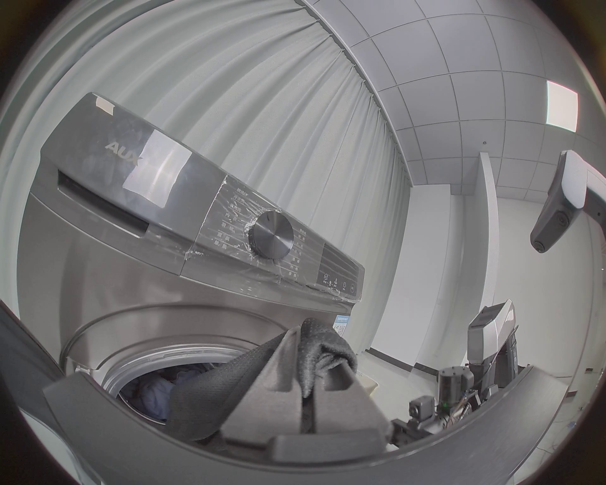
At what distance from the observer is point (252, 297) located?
20.0cm

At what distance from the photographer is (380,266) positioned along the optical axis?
1764mm

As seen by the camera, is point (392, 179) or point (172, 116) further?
point (392, 179)

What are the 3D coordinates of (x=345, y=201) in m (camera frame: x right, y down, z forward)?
(0.316, -0.295, 1.175)

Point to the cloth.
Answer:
(318, 350)

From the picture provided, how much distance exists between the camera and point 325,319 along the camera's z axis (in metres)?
0.308

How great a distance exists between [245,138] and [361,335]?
7.015 feet

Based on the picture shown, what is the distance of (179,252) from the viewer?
5.48 inches

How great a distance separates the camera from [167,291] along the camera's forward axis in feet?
0.445

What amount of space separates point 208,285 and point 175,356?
107mm

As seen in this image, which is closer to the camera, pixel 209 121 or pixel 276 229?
pixel 276 229

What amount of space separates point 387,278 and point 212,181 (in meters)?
2.298

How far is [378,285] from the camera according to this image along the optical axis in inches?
70.72

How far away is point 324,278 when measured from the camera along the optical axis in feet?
0.922

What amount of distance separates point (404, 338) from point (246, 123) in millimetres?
2780

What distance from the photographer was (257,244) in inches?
7.06

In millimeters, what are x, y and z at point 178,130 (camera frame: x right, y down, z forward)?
(-472, -419, 452)

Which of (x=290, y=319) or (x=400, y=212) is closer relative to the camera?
(x=290, y=319)
